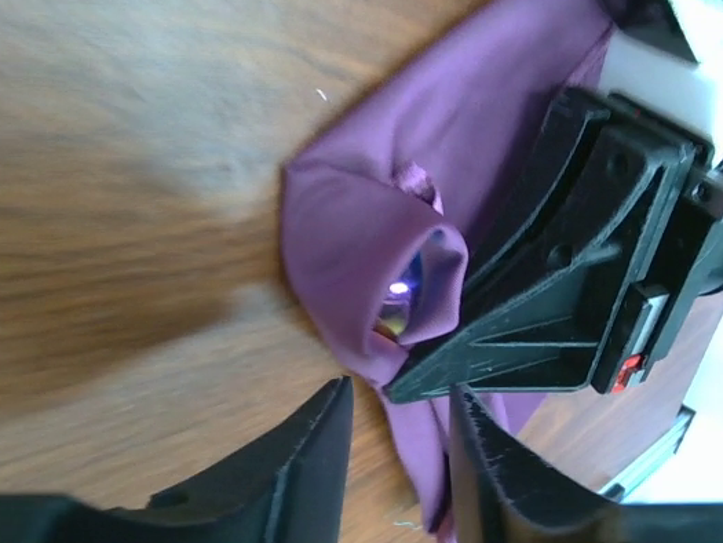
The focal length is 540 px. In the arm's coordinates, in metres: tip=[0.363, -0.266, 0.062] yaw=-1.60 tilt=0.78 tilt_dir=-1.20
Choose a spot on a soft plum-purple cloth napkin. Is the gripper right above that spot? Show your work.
Soft plum-purple cloth napkin: pixel (457, 116)
Where the gripper would land: (333, 341)
Offset right in the image ~ 0.064 m
Offset up in the image ~ 0.057 m
Image right, in the arm's axes = (cos(yaw), sin(yaw)) = (cos(-1.60), sin(-1.60)) = (-0.029, -1.000)
Image up, in the arm's axes = (-sin(yaw), cos(yaw)) = (1.000, -0.029)
Move = offset right * image right + offset up * image up = 0.064 * (-0.029, -1.000) + 0.057 * (1.000, -0.029) = (0.055, -0.066) m
New position = tip + move = (0.363, -0.266) + (0.055, -0.066) = (0.418, -0.332) m
Length of the move = sqrt(0.055**2 + (-0.066)**2) = 0.086 m
Lined up (within 0.02 m)? 0.086 >= 0.02, so no
